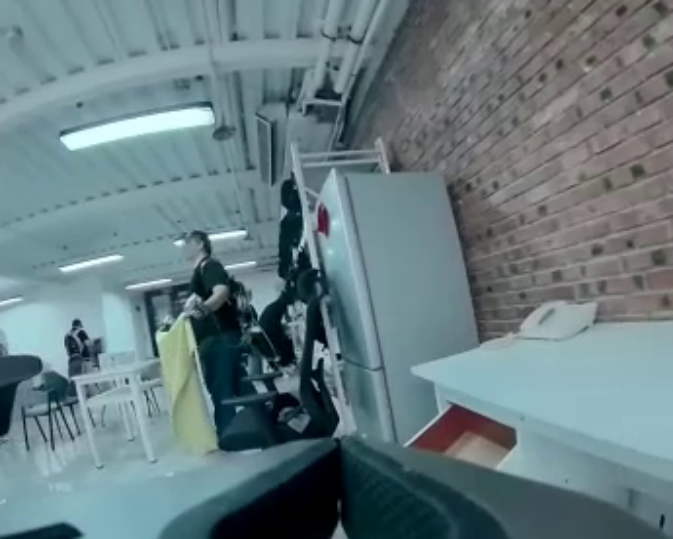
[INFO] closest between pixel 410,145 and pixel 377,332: pixel 377,332
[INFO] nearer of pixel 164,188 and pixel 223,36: pixel 223,36
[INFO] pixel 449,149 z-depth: 1.34 meters
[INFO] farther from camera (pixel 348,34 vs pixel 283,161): pixel 283,161
